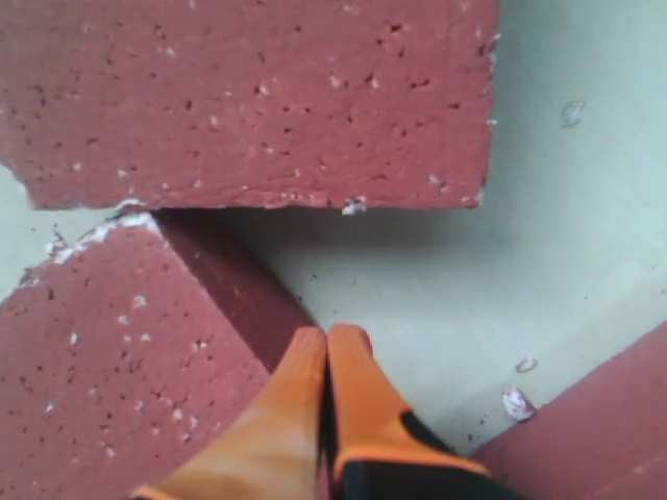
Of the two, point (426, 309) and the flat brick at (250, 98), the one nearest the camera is the flat brick at (250, 98).
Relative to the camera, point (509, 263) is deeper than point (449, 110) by 4.5 centimetres.
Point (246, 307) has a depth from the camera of 14.3 centimetres.
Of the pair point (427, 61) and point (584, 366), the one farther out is point (584, 366).
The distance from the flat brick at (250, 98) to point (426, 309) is 9.0 centimetres.
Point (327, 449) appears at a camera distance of 10.4 centimetres.
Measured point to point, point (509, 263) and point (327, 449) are 9.0 centimetres apart.
